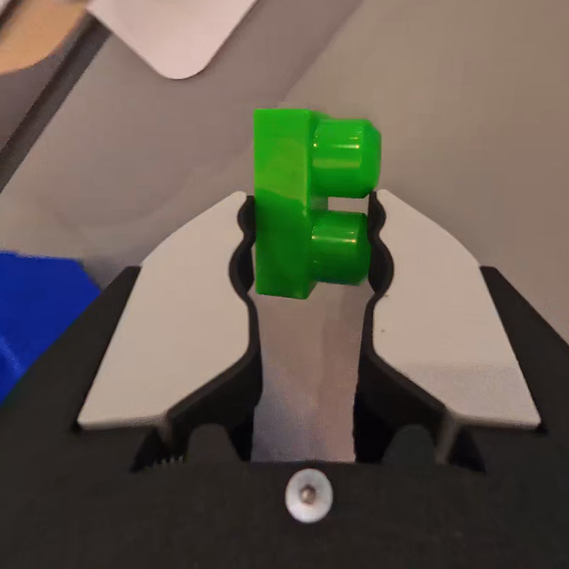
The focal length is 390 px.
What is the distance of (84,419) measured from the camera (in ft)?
0.22

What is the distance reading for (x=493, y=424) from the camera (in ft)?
0.20

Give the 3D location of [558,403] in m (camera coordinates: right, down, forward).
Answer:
(0.045, 0.019, 0.064)

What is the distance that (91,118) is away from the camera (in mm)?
319

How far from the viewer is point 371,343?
0.07 metres

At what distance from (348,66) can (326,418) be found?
0.24 meters

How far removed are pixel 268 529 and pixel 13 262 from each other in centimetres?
28.4

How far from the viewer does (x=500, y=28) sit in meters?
0.21

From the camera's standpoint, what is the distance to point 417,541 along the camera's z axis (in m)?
0.05

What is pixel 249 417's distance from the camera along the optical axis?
296mm

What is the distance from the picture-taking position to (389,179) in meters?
0.25

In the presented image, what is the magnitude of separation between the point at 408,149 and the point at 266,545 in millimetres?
240

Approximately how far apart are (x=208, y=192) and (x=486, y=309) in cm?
24.6

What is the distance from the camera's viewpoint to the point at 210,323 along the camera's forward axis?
81 mm

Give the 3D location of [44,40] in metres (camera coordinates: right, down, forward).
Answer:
(-0.114, -0.118, 0.180)

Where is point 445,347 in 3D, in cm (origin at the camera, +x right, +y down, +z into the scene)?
(3.0, 1.1, 7.3)
